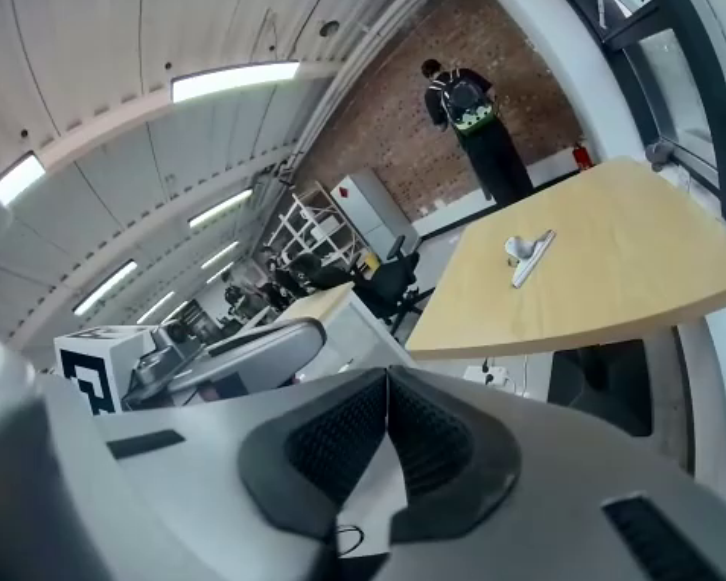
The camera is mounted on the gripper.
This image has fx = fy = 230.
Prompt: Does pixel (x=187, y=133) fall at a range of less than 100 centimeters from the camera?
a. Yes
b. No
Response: b

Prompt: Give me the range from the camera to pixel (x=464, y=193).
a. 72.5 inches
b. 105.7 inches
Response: b

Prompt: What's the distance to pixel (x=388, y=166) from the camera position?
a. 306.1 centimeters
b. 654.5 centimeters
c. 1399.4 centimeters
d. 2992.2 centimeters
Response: a

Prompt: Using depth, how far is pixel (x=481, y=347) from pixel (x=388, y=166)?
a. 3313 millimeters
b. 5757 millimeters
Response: a

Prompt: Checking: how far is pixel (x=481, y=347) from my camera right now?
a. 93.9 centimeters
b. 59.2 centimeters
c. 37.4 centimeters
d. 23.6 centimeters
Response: c

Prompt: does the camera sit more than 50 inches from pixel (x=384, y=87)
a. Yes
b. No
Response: a

